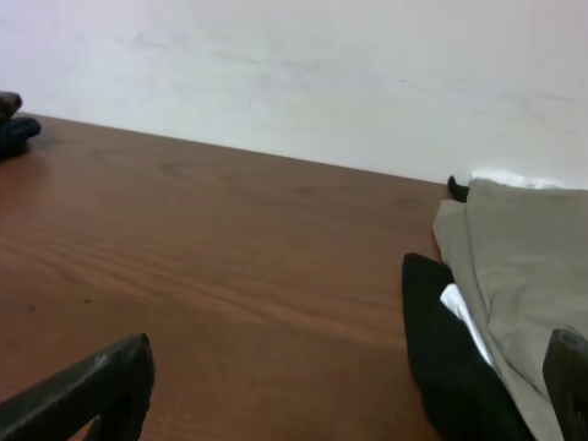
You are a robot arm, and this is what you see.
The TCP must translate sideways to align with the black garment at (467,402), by 8 centimetres right.
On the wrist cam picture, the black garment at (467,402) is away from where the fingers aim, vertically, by 16 centimetres down.
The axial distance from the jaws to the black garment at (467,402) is 13 centimetres.
